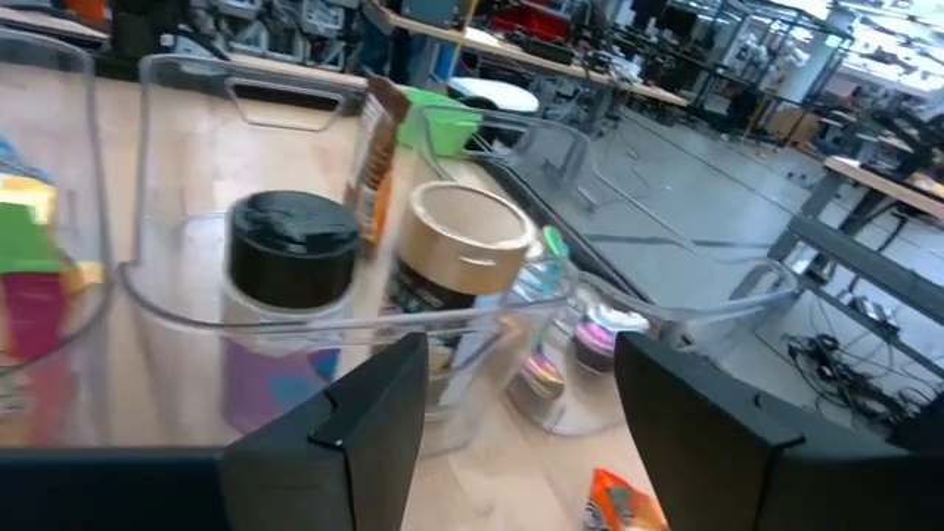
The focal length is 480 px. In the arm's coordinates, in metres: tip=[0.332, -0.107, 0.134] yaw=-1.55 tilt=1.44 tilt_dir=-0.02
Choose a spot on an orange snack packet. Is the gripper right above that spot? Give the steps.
Orange snack packet: at (624, 508)
Spot straight below the gripper: below the image
Gap right in the image ~ 0.102 m
Gap up in the image ~ 0.061 m
Image right, in the arm's axes = (cos(yaw), sin(yaw)) = (cos(-1.55), sin(-1.55)) = (0.021, -1.000)
Image up, in the arm's axes = (-sin(yaw), cos(yaw)) = (1.000, 0.021)
Move = gap right * image right + gap up * image up = 0.102 * (0.021, -1.000) + 0.061 * (1.000, 0.021) = (0.063, -0.101) m
Goal = tip + move = (0.332, -0.107) + (0.063, -0.101) = (0.395, -0.208) m
Length of the move = sqrt(0.063**2 + (-0.101)**2) = 0.119 m
Lined up (within 0.02 m)? 0.119 >= 0.02, so no
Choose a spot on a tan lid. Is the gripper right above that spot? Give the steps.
Tan lid: at (466, 235)
Spot straight below the gripper: below the image
Gap right in the image ~ -0.008 m
Gap up in the image ~ 0.102 m
Image right, in the arm's axes = (cos(yaw), sin(yaw)) = (cos(-1.55), sin(-1.55)) = (0.021, -1.000)
Image up, in the arm's axes = (-sin(yaw), cos(yaw)) = (1.000, 0.021)
Move = gap right * image right + gap up * image up = -0.008 * (0.021, -1.000) + 0.102 * (1.000, 0.021) = (0.102, 0.010) m
Goal = tip + move = (0.332, -0.107) + (0.102, 0.010) = (0.434, -0.097) m
Length of the move = sqrt(0.102**2 + 0.010**2) = 0.102 m
Lined up (within 0.02 m)? 0.102 >= 0.02, so no
